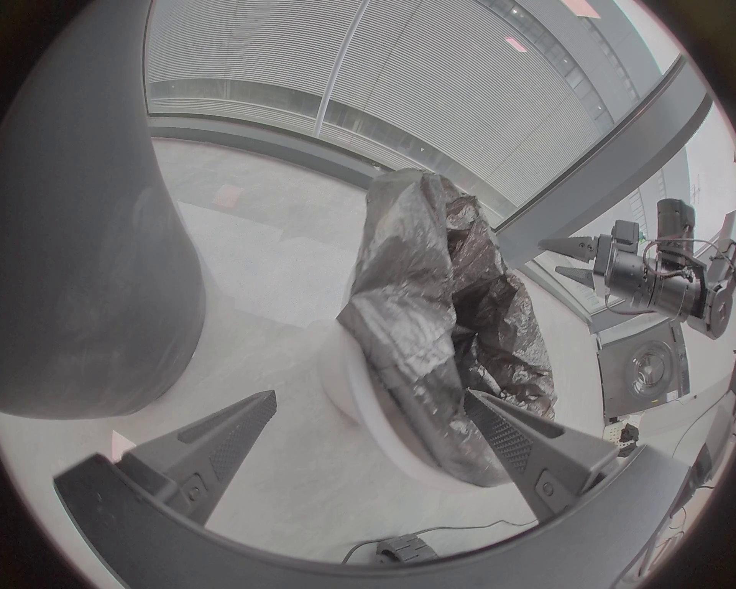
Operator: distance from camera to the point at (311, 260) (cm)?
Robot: About 37.0 centimeters
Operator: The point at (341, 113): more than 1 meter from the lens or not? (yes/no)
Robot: No
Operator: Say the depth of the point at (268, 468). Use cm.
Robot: About 22.4 centimeters
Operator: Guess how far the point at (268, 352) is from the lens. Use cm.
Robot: About 28.8 centimeters
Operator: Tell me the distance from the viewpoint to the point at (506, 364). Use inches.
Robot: About 7.5 inches
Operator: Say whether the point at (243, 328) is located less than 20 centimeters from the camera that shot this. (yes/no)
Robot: No
